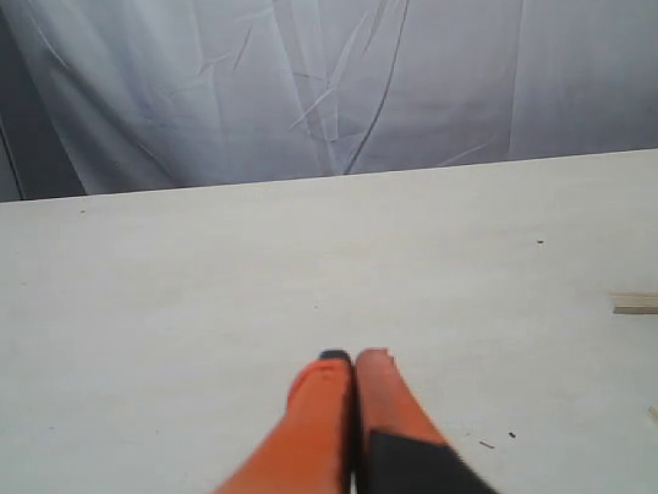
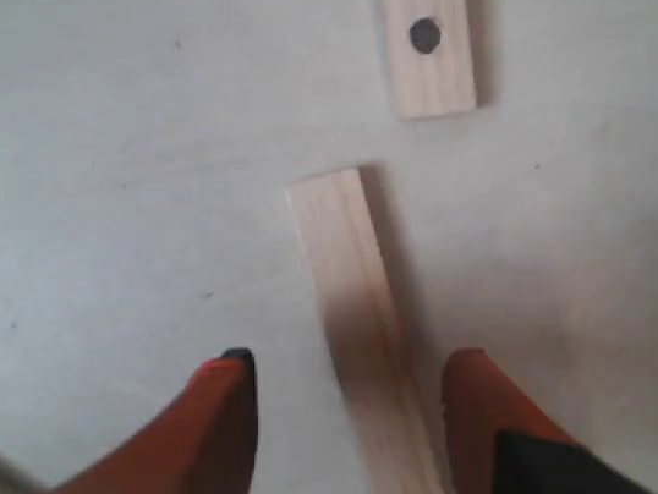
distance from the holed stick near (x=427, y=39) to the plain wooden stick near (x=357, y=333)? ~2.7 inches.
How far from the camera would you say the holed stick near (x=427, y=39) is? ~5.0 inches.
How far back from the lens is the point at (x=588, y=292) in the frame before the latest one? ~18.7 inches.
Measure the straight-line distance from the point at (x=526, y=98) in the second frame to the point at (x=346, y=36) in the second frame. ~1.7 inches.
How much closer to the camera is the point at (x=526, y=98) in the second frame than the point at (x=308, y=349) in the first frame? 11.5 inches.
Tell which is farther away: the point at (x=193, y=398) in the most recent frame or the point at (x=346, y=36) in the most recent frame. The point at (x=346, y=36) in the most recent frame.
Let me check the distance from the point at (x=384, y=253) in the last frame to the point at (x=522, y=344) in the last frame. ~1.6 inches.
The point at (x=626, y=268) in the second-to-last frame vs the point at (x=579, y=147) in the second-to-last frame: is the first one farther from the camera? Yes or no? No.
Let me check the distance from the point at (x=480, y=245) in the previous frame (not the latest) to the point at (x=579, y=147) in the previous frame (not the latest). ~16.8 inches.
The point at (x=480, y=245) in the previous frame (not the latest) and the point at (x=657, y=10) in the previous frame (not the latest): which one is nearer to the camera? The point at (x=480, y=245) in the previous frame (not the latest).
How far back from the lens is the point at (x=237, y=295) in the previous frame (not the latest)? ~19.5 inches.
